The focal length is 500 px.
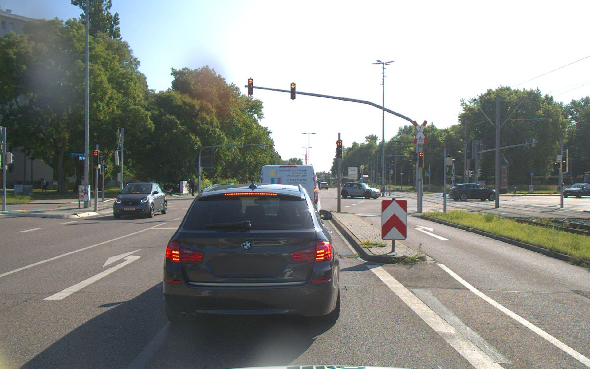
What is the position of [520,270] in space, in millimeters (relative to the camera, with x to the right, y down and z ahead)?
(3939, 1517, 8865)

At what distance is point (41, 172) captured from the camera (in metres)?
71.1

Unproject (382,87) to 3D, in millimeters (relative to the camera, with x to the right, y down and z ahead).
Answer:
(9195, -9986, 55134)

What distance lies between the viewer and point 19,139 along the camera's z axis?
52896mm

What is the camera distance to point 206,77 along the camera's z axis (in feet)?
221

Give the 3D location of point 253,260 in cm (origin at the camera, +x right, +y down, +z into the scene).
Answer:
(-43, 70, 464)

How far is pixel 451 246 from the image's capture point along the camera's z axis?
1177cm

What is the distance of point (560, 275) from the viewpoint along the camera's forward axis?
8668 millimetres

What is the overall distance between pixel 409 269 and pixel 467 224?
9.57 meters

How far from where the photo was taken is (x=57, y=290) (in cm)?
716

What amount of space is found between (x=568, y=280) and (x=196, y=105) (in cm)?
5378

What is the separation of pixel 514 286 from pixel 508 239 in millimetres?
6661

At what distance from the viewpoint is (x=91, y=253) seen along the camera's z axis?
10.9 meters

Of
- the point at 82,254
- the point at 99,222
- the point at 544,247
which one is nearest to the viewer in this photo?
the point at 82,254

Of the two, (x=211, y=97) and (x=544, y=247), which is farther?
(x=211, y=97)

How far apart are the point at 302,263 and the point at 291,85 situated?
22740 mm

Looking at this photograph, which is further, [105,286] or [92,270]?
[92,270]

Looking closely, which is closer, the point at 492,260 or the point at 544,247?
the point at 492,260

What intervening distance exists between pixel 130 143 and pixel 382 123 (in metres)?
28.8

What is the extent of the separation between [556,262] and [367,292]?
5.25 m

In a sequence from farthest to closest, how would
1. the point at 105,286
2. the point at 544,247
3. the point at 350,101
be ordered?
1. the point at 350,101
2. the point at 544,247
3. the point at 105,286

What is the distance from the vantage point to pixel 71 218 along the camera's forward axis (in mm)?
22412

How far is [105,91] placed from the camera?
46982 mm
